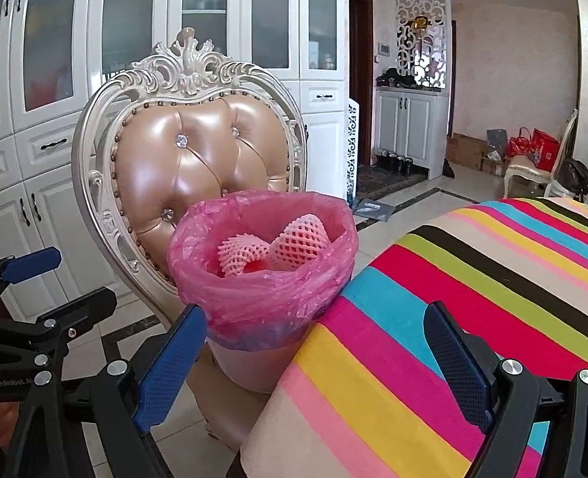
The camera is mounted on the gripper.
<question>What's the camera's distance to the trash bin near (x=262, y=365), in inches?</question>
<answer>The depth is 13.5 inches.</answer>
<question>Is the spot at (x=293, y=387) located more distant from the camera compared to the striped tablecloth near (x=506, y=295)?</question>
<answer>No.</answer>
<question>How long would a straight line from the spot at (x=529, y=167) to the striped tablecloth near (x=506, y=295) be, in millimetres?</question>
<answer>roughly 2636 millimetres</answer>
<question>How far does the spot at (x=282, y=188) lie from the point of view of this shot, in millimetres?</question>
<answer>The depth is 694 millimetres.</answer>
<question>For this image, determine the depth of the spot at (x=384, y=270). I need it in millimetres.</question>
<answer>355 millimetres.</answer>
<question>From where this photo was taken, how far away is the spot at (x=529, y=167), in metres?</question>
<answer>About 1.998 metres from the camera.</answer>
